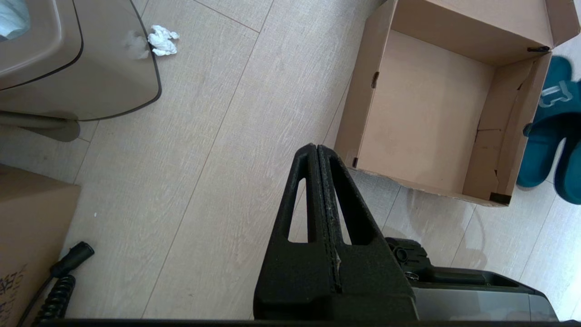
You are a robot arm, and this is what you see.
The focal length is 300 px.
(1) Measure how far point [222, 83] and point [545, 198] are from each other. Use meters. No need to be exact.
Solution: 0.86 m
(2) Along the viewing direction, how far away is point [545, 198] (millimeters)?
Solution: 770 mm
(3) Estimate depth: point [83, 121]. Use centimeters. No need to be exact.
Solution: 55 cm
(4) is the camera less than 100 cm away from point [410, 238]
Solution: yes
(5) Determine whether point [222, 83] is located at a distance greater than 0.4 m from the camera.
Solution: yes
